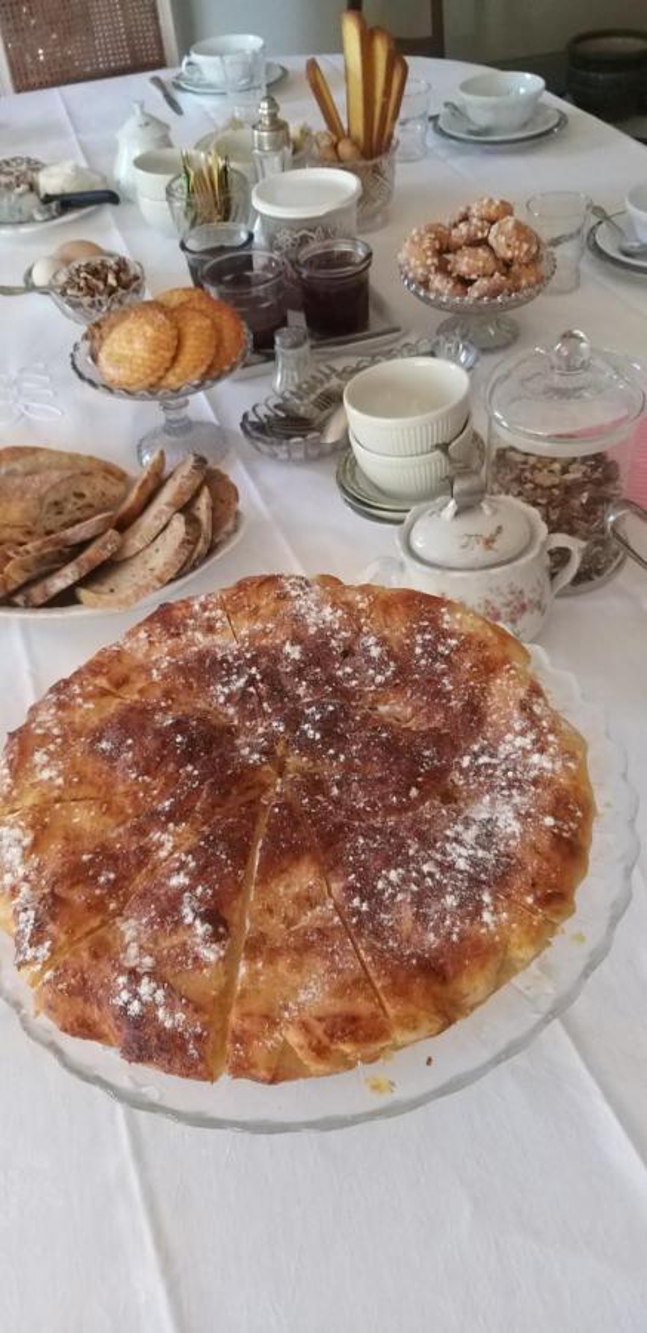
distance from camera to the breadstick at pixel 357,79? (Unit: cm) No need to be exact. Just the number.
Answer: 157
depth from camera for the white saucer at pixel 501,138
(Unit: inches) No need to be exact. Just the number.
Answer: 70
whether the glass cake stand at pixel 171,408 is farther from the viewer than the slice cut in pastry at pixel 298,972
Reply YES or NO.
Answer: YES
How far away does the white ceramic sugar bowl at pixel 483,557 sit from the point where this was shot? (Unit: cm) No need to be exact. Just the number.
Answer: 100
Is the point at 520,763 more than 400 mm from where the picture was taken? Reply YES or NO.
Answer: YES
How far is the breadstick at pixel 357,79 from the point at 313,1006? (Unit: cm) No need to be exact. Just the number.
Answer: 110
